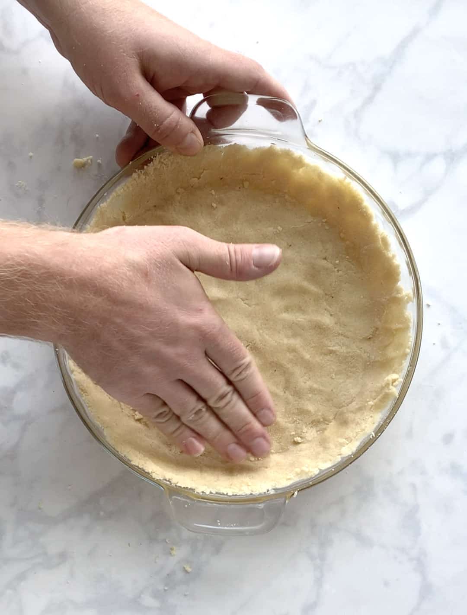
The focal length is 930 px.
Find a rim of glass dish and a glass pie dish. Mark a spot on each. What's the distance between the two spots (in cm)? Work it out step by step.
Rim of glass dish: pixel (324, 472), depth ≈ 62.7 cm
Glass pie dish: pixel (289, 136), depth ≈ 64.2 cm
Offset across the image ≈ 22.9 cm
Depth offset = 64.2 - 62.7 = 1.5 cm
Distance = √(offset across the image² + depth offset²) = √(22.9² + 1.5²) = 22.9 cm
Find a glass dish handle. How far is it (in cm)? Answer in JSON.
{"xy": [225, 515], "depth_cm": 63.0}
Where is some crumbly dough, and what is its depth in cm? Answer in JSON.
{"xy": [276, 314], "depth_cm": 66.0}
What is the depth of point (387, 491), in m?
0.657
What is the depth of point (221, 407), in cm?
61.8
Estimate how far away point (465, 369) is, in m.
0.663
